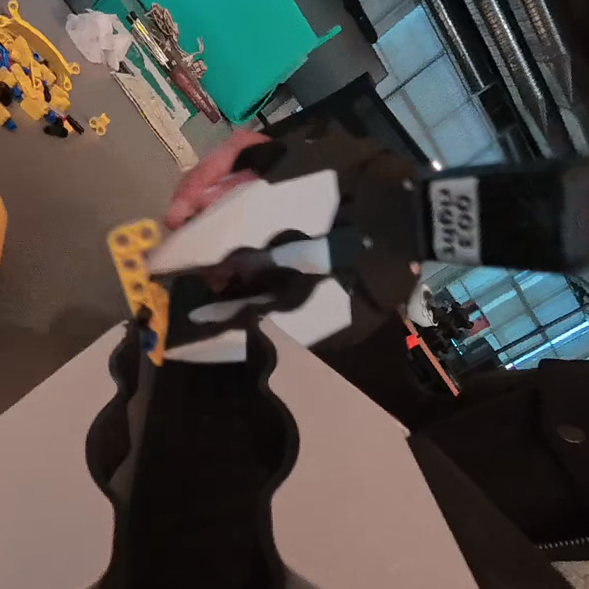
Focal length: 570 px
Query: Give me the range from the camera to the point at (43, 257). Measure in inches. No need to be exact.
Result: roughly 11 in
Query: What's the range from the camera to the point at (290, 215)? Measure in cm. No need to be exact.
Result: roughly 24 cm
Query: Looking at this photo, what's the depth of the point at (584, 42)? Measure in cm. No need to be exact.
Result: roughly 544 cm
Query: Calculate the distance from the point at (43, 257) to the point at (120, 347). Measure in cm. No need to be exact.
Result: roughly 20 cm
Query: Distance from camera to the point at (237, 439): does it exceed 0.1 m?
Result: yes
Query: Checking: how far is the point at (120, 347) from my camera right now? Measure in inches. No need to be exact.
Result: roughly 4 in
